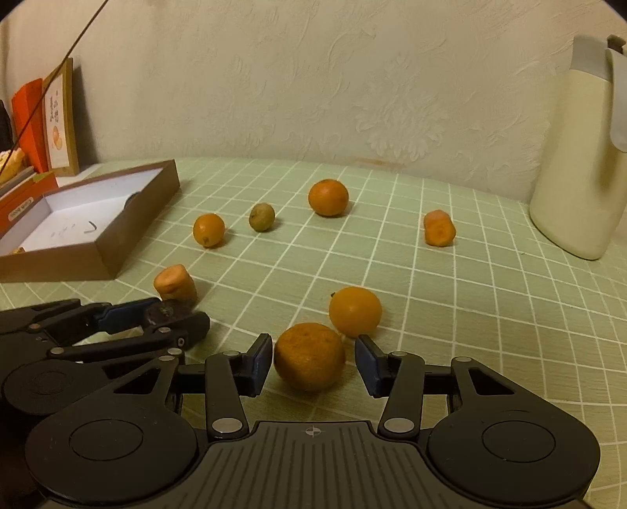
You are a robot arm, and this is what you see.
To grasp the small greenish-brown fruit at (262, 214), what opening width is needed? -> About 2.5 cm
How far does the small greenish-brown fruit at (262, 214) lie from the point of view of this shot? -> About 28.2 cm
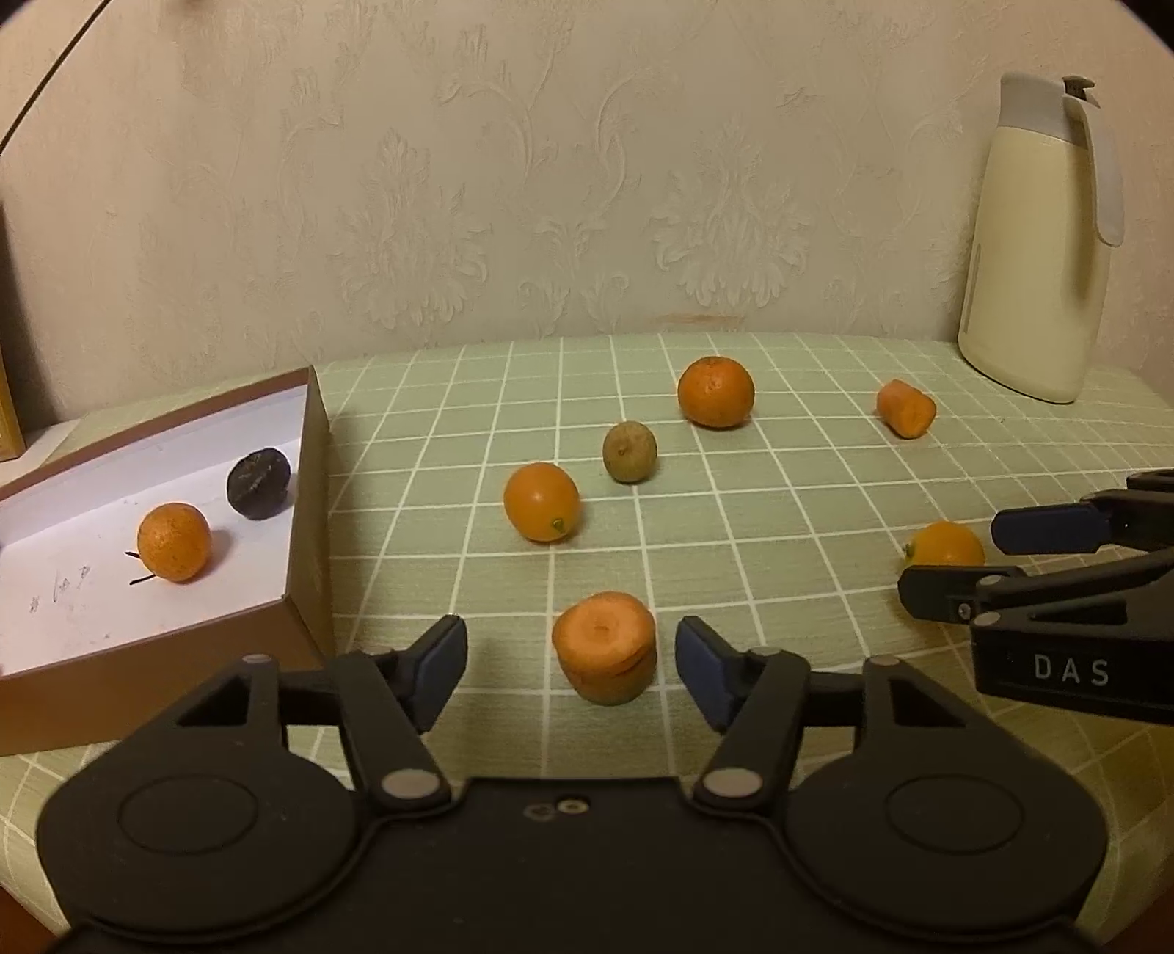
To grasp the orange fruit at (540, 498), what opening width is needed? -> About 3.1 cm
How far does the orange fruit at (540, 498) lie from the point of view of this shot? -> About 21.8 cm
